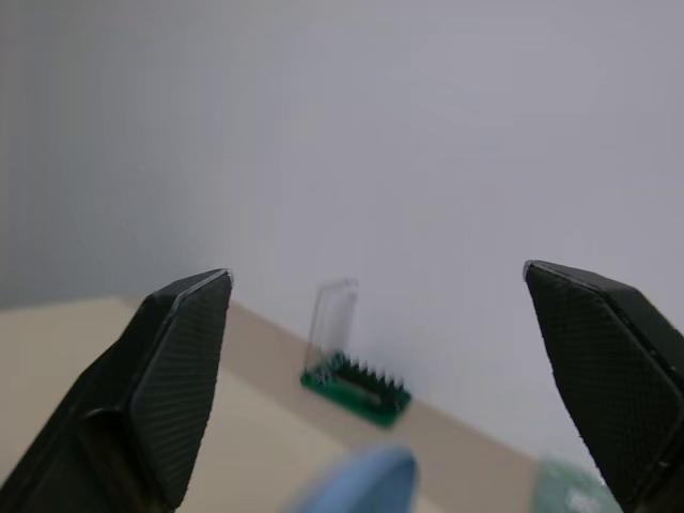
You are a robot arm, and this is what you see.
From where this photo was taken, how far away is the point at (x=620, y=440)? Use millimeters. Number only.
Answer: 68
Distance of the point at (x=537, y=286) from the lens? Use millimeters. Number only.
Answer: 97
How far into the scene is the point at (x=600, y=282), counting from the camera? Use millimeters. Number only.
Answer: 78
